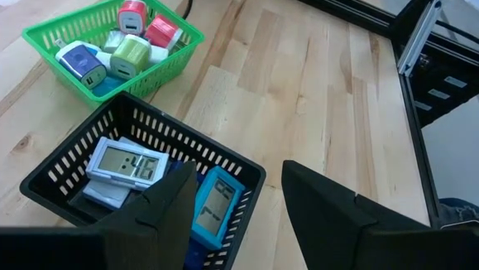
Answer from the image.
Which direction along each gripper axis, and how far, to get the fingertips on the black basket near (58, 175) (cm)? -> Left by 13.3 cm / down by 5.3 cm / forward by 8.3 cm.
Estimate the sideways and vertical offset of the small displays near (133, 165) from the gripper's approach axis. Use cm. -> Left by 8.3 cm / down by 5.8 cm.
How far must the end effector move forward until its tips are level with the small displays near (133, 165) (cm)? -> 11.0 cm.
